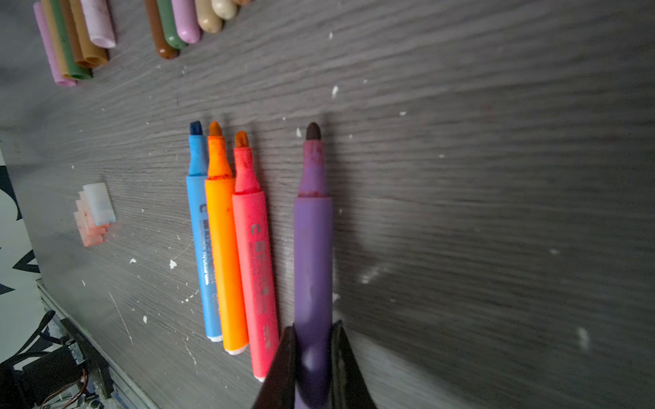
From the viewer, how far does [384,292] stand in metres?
0.092

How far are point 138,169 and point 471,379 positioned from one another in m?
0.228

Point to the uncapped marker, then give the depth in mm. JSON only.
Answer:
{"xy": [313, 247], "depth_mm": 80}

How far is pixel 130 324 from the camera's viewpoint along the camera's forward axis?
25.9 cm

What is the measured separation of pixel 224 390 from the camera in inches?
6.93

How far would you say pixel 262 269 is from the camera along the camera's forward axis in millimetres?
113

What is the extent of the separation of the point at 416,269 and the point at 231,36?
0.401 ft

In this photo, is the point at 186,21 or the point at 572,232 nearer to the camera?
the point at 572,232

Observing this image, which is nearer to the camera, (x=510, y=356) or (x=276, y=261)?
(x=510, y=356)

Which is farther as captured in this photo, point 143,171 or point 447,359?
point 143,171

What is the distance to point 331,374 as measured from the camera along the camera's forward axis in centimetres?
6.7

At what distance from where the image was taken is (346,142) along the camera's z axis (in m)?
0.087

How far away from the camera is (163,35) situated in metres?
0.117

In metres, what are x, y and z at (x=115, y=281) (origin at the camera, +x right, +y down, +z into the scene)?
(-0.221, 0.078, 0.255)

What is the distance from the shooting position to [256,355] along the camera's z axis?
0.121m

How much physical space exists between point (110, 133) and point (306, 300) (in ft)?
0.703

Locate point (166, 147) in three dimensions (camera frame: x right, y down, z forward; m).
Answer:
(-0.096, -0.036, 0.149)
